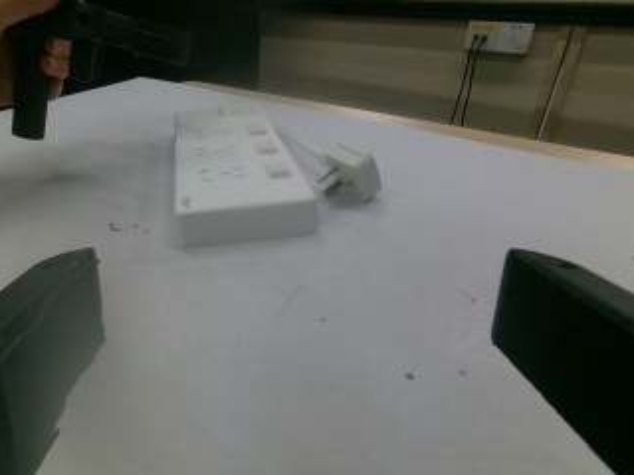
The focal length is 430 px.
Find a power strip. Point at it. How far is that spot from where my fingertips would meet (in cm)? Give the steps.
Where the fingertips would meet: at (290, 270), depth: about 11.2 cm
Power strip: at (244, 192), depth: about 26.8 cm
Ahead = object depth - fingertip depth = 26.8 - 11.2 = 15.6 cm
Right of the fingertips: about -1.6 cm
Down from the fingertips: about -3.7 cm
Straight-line distance = sqrt(ahead^2 + right^2 + down^2) = sqrt(15.6^2 + (-1.6)^2 + (-3.7)^2) = 16.1 cm
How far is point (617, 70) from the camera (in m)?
1.148
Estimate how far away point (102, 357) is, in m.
0.189
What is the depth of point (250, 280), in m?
0.233
